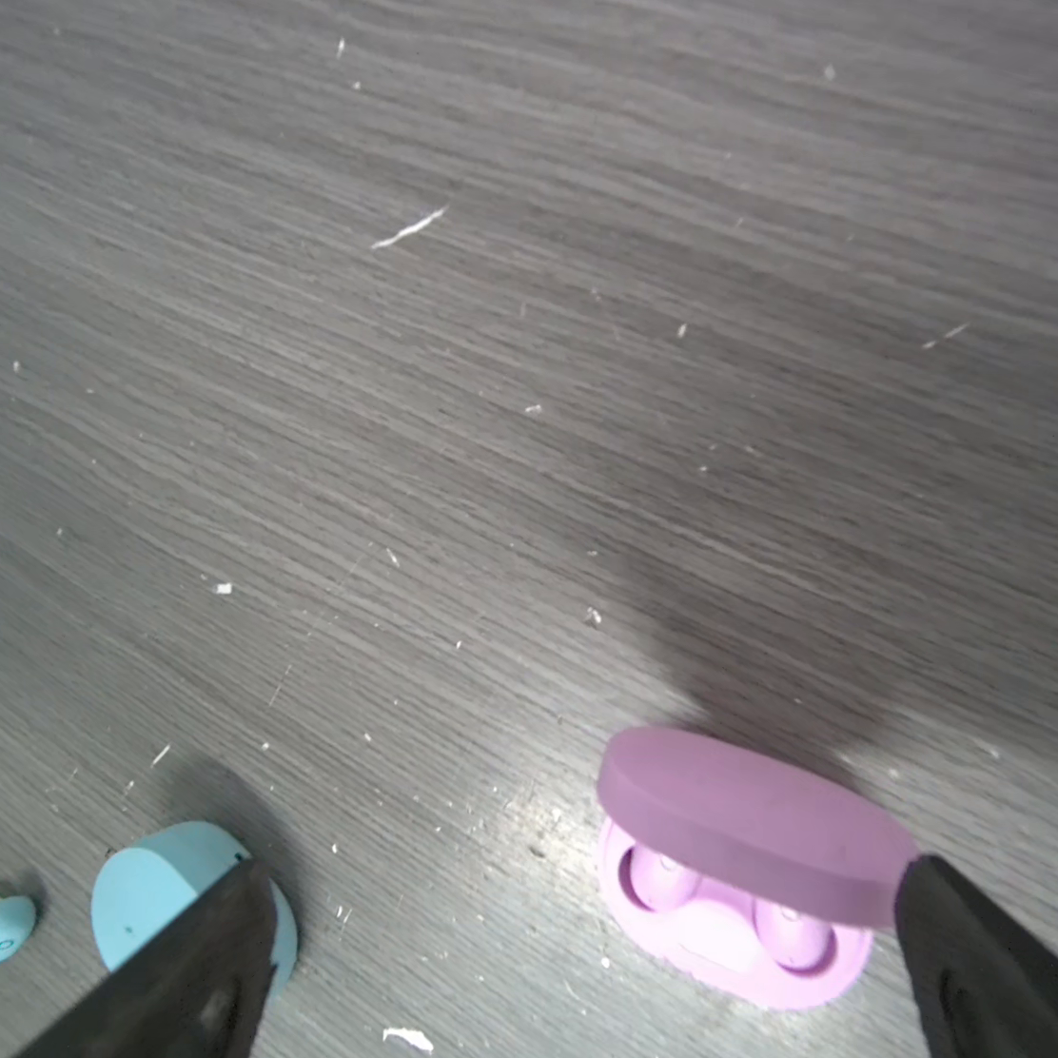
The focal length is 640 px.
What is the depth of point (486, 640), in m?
0.174
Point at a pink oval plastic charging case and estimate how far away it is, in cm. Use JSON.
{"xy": [750, 861], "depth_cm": 10.6}
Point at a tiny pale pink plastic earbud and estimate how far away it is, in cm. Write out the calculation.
Location: (794, 936)
Edges: (755, 927), (827, 953)
Size in pixels = √((827 - 755)² + (953 - 927)²) = 77 px
Actual size ≈ 1.4 cm
Distance from the camera = focal length · actual size / size in pixels = 640 · 1.4 / 77 = 11.6 cm
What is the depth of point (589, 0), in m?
0.165
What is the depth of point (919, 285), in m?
0.144
